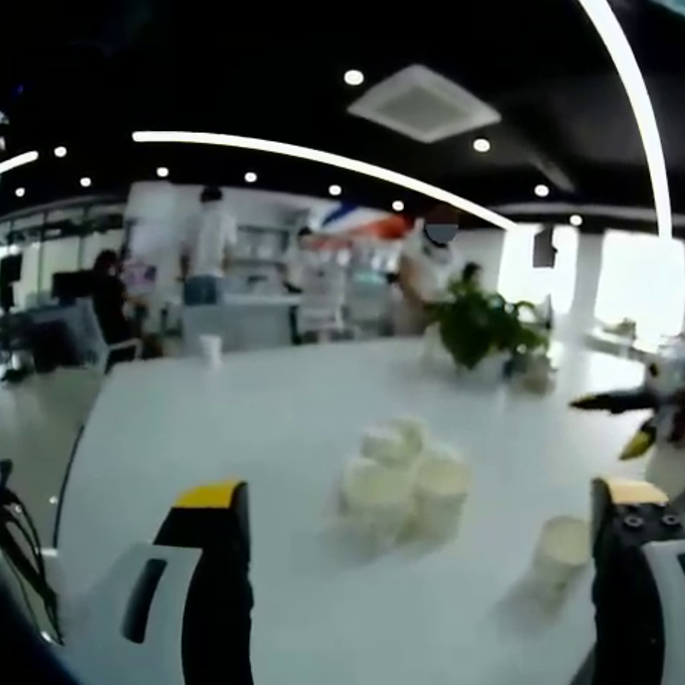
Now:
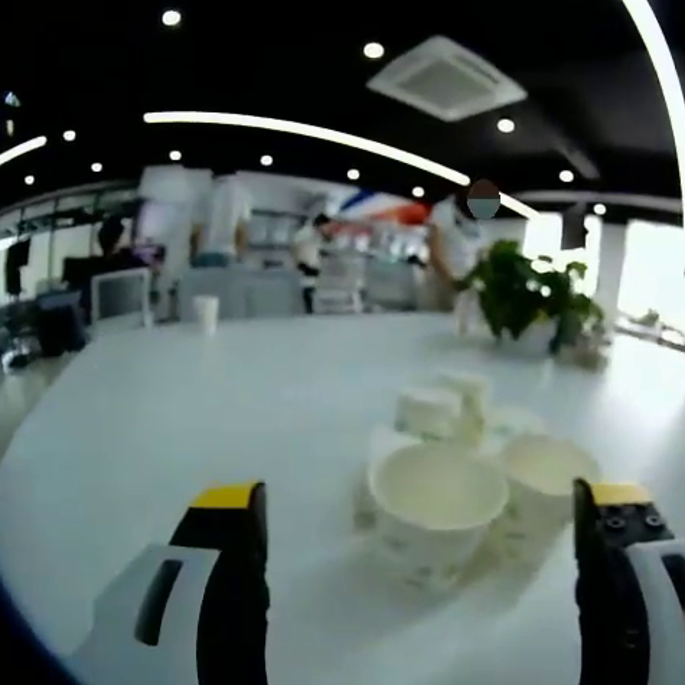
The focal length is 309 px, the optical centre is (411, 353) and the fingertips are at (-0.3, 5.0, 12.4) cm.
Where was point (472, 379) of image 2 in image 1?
[414, 420]
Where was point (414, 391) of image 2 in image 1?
[371, 429]
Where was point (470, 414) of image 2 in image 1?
[412, 445]
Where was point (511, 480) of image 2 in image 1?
[440, 494]
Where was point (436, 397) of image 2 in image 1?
[386, 434]
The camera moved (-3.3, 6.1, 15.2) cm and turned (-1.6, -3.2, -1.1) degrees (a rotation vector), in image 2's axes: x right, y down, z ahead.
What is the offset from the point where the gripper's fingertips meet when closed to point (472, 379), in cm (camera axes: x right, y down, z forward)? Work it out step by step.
In image 1: (414, 420)
Lens distortion: small
With the camera's turn undone = (414, 420) rotated by (1.6, 3.2, 1.1) degrees = (430, 411)
Disparity in x = 430 - 472 = -42 px
Pixels from centre = 430 - 411 = 19 px
Depth = (focal length * move right - pixels from centre * move ahead) / disparity = (309 * (-3.3) - 19 * 15.2) / (-42) = (-1019.7 - 288.8) / (-42) = -1308.5 / (-42) = 31.2 cm
Right of the camera ~ 6.2 cm
Down from the camera ~ 2.8 cm
From the fingertips = (right, down, depth) - fingertips = (6.2, 2.8, 31.2) - (-0.3, 5.0, 12.4) = (6.5, -2.2, 18.8) cm
Between the fingers? no
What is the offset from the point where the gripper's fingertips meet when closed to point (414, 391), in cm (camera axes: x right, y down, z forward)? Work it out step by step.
In image 1: (371, 429)
Lens distortion: too large to triangulate
Depth ~ 26.6 cm
Right of the camera = (x - centre x) * depth / focal length = (414 - 411) * 26.6 / 309 = 0.3 cm
Down from the camera = (y - centre y) * depth / focal length = (391 - 353) * 26.6 / 309 = 3.3 cm
From the fingertips = (right, down, depth) - fingertips = (0.3, 3.3, 26.6) - (-0.3, 5.0, 12.4) = (0.6, -1.7, 14.2) cm
Between the fingers? no
